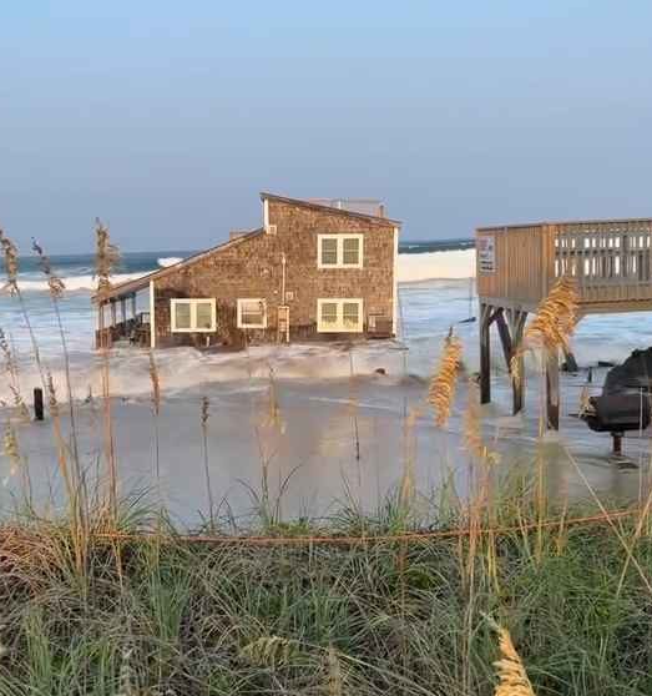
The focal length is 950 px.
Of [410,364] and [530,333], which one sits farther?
[410,364]

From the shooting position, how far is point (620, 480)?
8383mm

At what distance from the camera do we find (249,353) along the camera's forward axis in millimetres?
26490

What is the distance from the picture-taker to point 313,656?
137 inches

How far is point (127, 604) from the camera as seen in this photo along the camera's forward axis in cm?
395

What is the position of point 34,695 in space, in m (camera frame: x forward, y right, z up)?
(3.09, -0.96, -1.14)

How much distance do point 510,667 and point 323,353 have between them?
23761 mm

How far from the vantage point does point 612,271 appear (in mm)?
12146

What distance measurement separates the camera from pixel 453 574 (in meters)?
4.25

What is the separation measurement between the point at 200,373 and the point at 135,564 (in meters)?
17.8

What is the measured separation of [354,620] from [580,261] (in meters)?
8.85

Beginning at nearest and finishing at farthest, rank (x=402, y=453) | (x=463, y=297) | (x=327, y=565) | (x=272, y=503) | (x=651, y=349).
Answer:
(x=327, y=565) → (x=272, y=503) → (x=402, y=453) → (x=651, y=349) → (x=463, y=297)

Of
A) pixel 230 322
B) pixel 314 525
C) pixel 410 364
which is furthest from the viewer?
pixel 230 322

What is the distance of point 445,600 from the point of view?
157 inches

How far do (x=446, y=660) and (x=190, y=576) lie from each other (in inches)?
53.1

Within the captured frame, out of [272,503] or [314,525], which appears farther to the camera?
[272,503]

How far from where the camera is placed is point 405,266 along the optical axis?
7823 centimetres

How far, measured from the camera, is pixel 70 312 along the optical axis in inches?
1713

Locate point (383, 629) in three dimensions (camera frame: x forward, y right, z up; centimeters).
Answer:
(385, 23, -113)

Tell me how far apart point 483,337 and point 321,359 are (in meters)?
9.55

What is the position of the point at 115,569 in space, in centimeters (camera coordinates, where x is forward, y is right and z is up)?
(438, -98, -103)

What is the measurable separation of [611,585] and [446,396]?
3.52 feet

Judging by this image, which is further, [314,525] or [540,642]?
[314,525]
